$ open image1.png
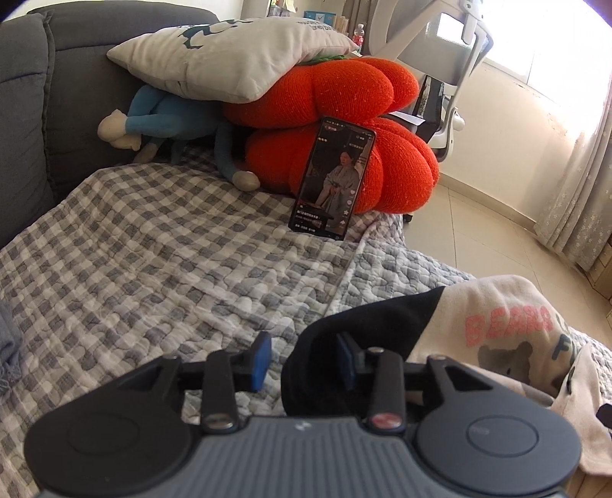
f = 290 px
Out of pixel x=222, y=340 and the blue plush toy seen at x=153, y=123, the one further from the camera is the blue plush toy seen at x=153, y=123.
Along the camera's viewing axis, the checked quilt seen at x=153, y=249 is 11.8 inches out.
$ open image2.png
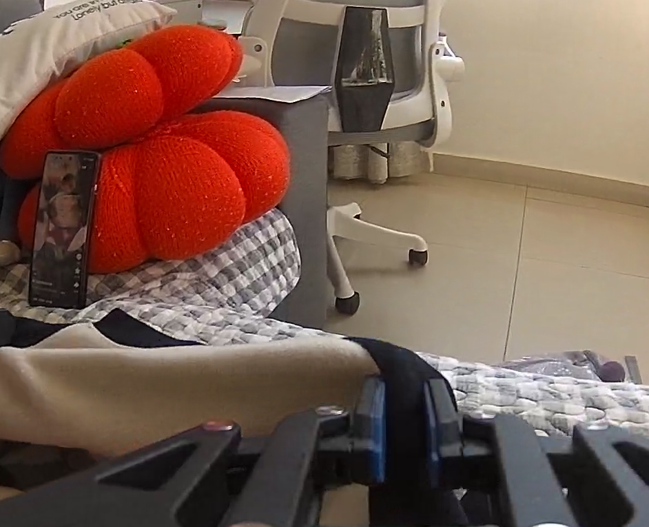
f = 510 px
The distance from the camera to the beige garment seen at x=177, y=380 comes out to 6.7 inches.
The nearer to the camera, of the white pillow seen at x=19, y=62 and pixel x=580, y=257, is the white pillow seen at x=19, y=62.
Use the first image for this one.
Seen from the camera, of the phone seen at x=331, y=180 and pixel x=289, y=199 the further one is pixel x=289, y=199.
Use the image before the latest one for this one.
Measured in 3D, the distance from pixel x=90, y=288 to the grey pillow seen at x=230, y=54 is 14.0 inches.
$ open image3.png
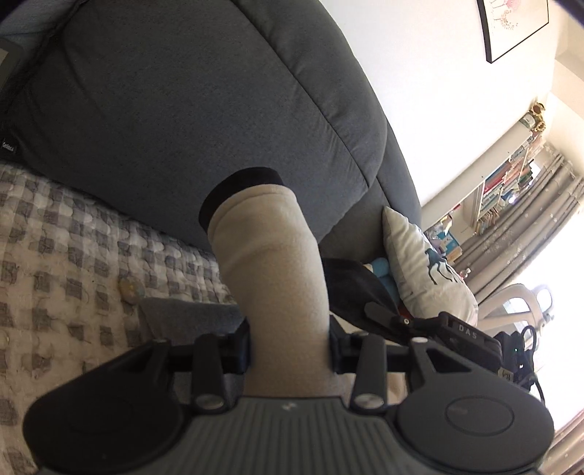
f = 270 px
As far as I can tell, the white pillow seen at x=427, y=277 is 23.8 inches from the camera.
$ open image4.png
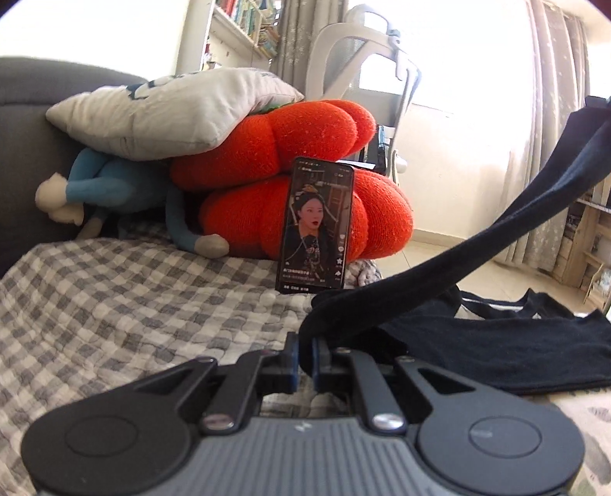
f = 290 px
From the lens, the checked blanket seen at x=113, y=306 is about 9.0 inches away.
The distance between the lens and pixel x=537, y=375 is 6.7 inches.
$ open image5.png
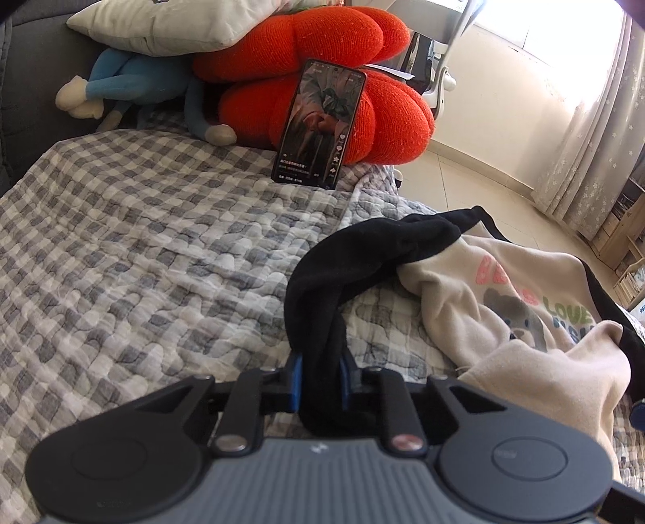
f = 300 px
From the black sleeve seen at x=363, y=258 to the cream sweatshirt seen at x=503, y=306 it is 6.0 inches.
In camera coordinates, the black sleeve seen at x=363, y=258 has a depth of 6.7 inches.
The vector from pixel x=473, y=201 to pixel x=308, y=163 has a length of 57.2 inches.
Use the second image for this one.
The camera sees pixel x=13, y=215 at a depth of 24.7 inches.
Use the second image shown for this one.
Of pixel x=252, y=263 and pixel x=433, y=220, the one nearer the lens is pixel x=252, y=263.
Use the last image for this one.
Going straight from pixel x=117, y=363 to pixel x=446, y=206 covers 56.7 inches.
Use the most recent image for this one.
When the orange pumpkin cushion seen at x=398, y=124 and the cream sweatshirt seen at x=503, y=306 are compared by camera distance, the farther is the orange pumpkin cushion.
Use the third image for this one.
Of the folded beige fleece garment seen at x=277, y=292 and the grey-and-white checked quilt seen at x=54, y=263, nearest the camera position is the folded beige fleece garment.
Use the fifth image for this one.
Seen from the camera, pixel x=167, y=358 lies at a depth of 6.4 inches.
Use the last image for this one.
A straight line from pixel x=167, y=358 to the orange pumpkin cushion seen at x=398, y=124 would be 14.6 inches long.
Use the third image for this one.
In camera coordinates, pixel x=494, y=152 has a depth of 45.9 inches.
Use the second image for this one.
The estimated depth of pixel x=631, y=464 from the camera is 2.7 inches.
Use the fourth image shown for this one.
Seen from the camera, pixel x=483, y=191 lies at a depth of 77.3 inches.
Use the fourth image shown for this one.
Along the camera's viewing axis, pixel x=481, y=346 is 8.3 inches out.
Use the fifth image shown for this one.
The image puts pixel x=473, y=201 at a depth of 57.2 inches.
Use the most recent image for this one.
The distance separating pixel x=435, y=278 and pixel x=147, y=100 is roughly 19.6 inches.
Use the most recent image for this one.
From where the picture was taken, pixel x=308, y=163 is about 12.7 inches away.
